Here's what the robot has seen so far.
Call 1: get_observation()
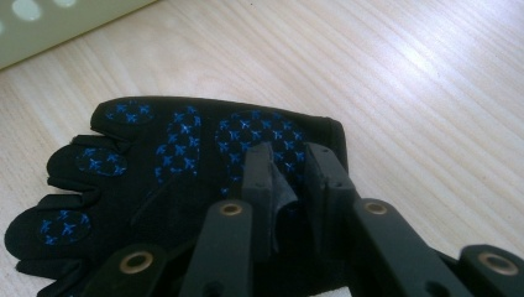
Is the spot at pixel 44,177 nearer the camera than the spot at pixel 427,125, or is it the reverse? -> The spot at pixel 44,177
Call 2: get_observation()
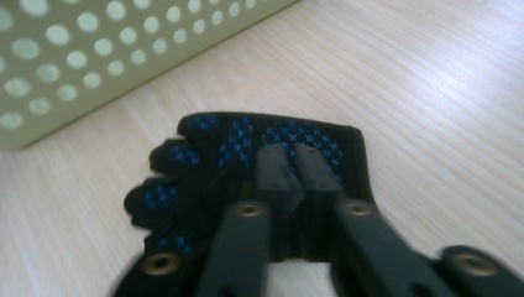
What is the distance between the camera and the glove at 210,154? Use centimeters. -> 13.7 centimetres
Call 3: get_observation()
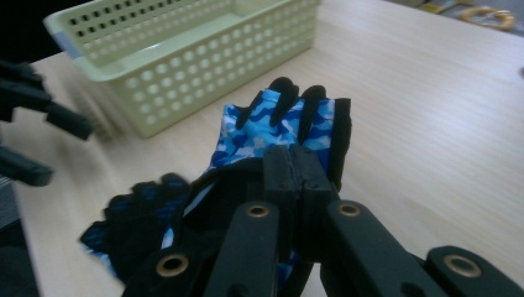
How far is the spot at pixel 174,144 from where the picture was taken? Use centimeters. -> 28.3 centimetres
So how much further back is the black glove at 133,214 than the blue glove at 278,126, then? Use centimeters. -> 8.6 centimetres
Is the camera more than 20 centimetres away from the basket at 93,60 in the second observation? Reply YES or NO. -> NO
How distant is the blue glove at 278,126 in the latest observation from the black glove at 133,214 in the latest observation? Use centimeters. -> 15.8 centimetres
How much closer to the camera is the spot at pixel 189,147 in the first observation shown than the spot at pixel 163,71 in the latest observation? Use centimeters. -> 16.4 centimetres
